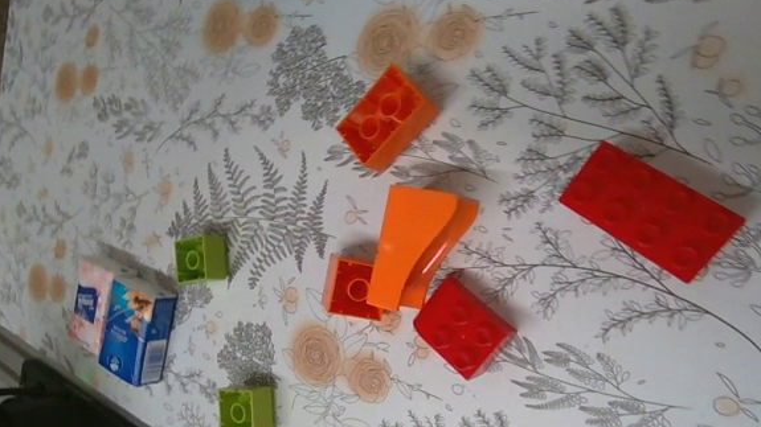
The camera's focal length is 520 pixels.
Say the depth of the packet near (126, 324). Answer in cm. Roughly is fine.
40
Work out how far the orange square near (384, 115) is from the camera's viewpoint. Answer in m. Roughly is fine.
0.28
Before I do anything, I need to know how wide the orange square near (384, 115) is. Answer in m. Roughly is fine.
0.05
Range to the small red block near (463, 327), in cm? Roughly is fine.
26
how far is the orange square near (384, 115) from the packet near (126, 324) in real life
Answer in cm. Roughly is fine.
25
